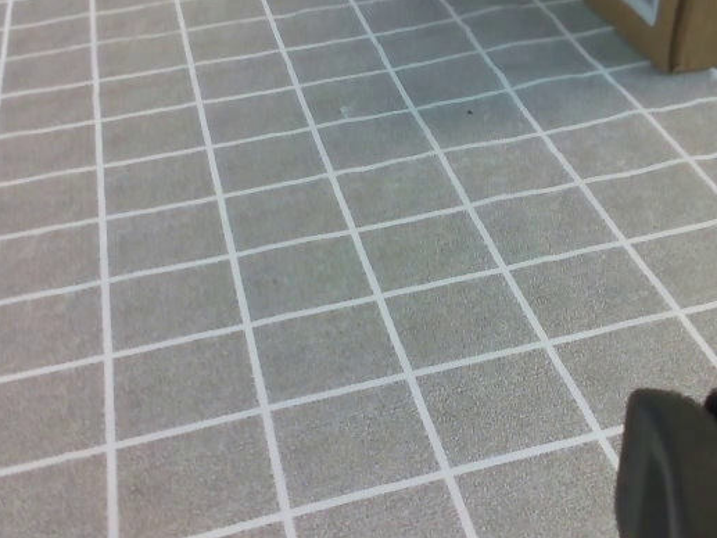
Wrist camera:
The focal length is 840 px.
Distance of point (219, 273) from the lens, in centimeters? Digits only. 31.9
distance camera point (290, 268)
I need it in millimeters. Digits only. 318
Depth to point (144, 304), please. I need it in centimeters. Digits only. 30.9
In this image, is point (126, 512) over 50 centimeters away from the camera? no
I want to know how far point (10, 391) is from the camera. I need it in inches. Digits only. 11.1
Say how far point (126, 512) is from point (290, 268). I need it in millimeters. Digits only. 110
